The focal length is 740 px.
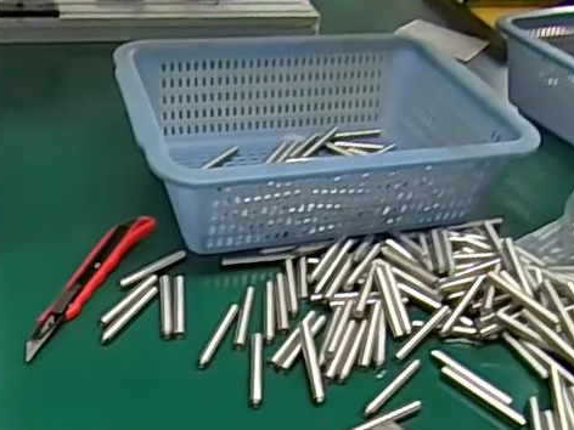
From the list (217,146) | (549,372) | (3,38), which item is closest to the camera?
(549,372)

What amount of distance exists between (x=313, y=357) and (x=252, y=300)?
70 millimetres

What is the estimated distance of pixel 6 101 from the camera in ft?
3.148

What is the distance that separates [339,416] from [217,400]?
75 mm

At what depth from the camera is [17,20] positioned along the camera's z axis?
0.868 metres

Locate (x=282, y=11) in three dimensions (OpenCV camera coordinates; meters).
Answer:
(-0.006, -0.278, 1.011)

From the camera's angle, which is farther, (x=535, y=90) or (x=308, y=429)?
(x=535, y=90)

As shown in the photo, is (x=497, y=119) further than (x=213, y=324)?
Yes

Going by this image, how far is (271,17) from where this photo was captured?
1004 mm

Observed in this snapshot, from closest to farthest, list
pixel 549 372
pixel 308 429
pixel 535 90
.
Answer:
1. pixel 308 429
2. pixel 549 372
3. pixel 535 90

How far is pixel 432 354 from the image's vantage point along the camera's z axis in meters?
0.498

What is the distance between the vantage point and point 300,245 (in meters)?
0.577

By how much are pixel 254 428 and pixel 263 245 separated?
6.61 inches

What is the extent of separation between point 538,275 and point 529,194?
0.305m

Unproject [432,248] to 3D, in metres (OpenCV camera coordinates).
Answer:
(0.112, 0.026, 0.575)

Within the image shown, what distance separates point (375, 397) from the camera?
46.0cm

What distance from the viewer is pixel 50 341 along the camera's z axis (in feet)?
1.540

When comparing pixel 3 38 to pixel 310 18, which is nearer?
pixel 3 38

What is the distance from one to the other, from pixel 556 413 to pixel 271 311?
193 mm

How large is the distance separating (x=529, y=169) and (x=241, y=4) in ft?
1.440

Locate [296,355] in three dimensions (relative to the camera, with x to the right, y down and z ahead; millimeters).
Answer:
(6, 91, 479)

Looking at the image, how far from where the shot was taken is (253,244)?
1.854 feet

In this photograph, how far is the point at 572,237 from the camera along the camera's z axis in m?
0.584
